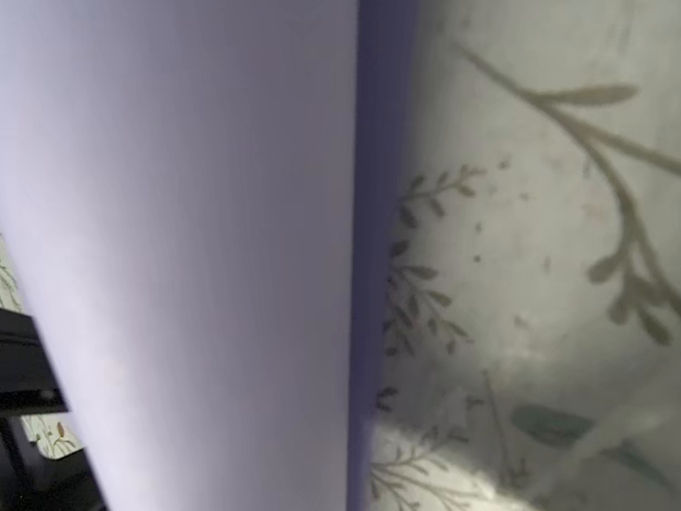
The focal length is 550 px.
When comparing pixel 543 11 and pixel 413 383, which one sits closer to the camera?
pixel 543 11

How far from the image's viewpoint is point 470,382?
0.324 feet

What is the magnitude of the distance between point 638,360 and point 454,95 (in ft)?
0.148

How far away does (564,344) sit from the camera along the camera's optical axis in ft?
0.281

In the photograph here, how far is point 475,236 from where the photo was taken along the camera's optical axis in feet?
0.301

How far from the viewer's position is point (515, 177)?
3.35 inches

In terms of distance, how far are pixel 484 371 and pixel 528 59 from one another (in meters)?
0.047

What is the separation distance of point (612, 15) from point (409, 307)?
0.052 m

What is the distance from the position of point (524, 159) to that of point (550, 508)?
0.183ft

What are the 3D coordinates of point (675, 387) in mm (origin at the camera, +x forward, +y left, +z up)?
(77, -46, -17)

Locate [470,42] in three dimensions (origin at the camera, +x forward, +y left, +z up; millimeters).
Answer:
(85, -19, 28)

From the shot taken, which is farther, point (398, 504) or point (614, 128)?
point (398, 504)

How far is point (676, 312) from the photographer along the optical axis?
2.96 inches

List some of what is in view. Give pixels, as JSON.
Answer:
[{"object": "paper", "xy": [185, 176]}]

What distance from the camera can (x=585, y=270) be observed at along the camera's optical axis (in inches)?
3.21

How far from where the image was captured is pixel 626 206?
76mm

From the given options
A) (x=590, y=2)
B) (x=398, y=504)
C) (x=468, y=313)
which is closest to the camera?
(x=590, y=2)

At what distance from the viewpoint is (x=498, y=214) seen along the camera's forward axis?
8.8 centimetres
